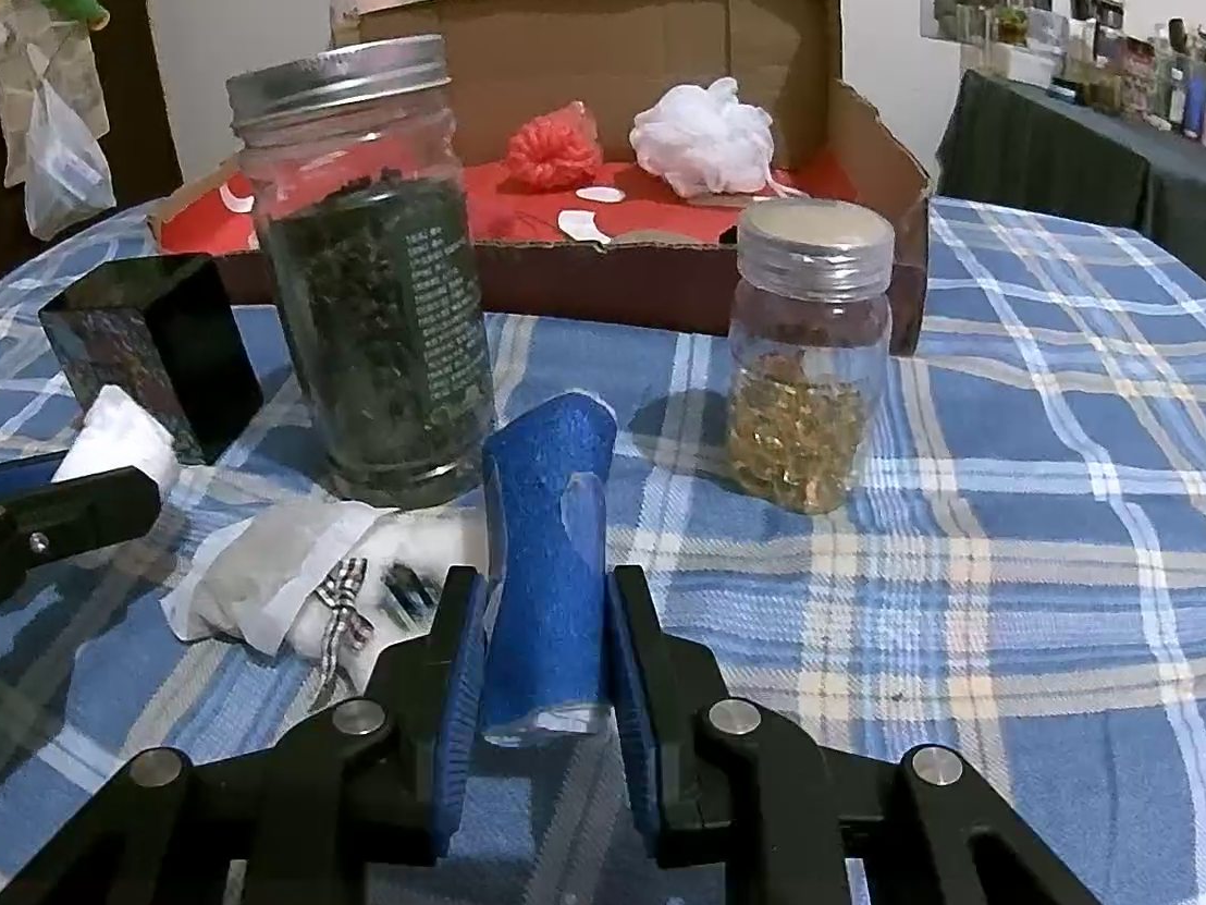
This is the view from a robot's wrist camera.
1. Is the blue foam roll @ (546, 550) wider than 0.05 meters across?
Nope
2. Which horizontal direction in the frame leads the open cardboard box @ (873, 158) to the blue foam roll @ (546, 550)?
Left
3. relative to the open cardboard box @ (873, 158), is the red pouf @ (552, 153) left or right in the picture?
Left
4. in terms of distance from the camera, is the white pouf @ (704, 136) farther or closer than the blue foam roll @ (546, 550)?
Farther
